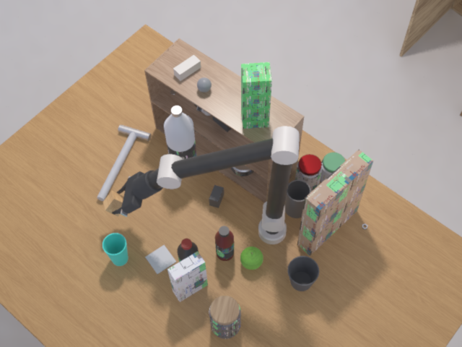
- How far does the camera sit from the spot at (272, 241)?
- Approximately 2.06 m
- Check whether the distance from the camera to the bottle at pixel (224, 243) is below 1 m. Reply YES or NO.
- NO
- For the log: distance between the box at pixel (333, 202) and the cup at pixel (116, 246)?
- Approximately 0.67 m
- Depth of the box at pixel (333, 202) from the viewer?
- Approximately 1.86 m
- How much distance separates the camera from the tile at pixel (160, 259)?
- Approximately 2.06 m
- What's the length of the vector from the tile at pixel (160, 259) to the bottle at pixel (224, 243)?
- Approximately 0.23 m
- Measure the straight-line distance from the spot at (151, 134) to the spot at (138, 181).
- Approximately 0.41 m
